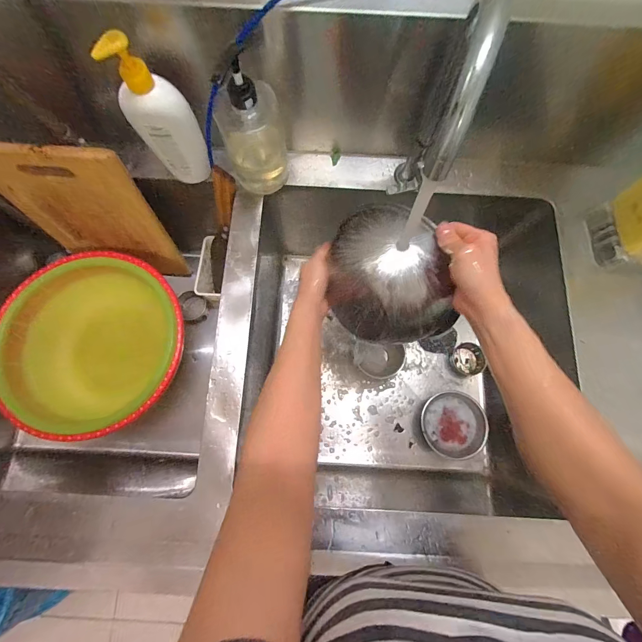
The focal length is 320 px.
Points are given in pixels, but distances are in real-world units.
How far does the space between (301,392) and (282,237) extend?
0.536 meters

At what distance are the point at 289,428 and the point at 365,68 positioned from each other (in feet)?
2.413

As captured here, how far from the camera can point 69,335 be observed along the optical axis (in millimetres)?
713

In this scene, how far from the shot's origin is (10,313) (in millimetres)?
629

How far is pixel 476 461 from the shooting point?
67.9 centimetres

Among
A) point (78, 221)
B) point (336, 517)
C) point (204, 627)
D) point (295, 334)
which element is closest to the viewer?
point (204, 627)

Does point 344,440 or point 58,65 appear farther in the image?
point 344,440

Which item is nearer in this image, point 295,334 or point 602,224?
point 295,334

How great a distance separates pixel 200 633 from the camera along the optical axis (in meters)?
0.186

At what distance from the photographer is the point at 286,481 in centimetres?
27.7

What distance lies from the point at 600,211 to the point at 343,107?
0.545 m

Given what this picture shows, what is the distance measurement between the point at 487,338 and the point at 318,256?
235mm

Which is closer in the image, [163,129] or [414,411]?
[163,129]

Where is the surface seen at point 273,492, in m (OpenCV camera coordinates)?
(-0.040, 0.144, 0.268)

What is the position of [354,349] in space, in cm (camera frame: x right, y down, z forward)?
(7.9, 6.7, 75.5)

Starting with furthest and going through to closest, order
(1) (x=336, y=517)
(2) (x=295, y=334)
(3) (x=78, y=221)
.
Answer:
(3) (x=78, y=221), (1) (x=336, y=517), (2) (x=295, y=334)

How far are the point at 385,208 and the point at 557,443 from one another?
31.1cm

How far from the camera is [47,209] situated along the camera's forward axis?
0.619m

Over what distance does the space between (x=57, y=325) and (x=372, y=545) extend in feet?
2.482

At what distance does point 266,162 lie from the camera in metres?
0.529

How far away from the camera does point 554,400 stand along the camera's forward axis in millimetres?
298

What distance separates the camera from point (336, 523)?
0.417m

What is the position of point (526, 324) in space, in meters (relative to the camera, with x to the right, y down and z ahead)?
(0.208, 0.003, 0.323)
